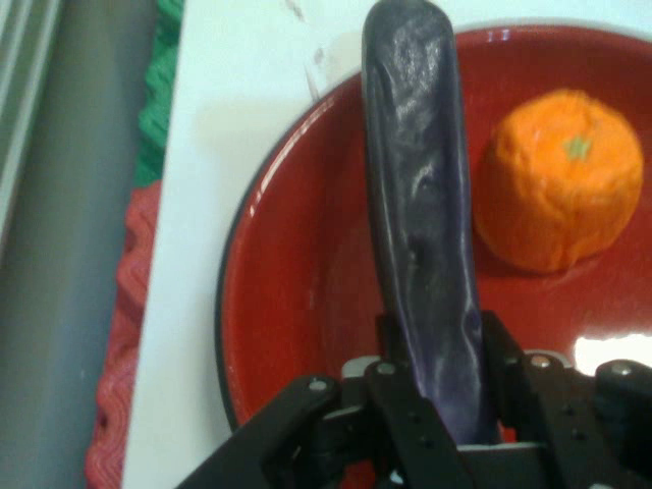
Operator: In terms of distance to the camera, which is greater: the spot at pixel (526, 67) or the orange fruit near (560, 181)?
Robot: the spot at pixel (526, 67)
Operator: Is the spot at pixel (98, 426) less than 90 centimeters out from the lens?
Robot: yes
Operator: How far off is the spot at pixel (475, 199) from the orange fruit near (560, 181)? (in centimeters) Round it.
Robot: 4 centimeters
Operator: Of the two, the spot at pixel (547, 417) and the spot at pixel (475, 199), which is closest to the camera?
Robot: the spot at pixel (547, 417)
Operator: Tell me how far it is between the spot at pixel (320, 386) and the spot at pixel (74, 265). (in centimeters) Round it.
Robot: 46 centimeters
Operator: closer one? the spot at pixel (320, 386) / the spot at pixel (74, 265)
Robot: the spot at pixel (320, 386)
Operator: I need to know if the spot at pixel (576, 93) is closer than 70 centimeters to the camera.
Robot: yes
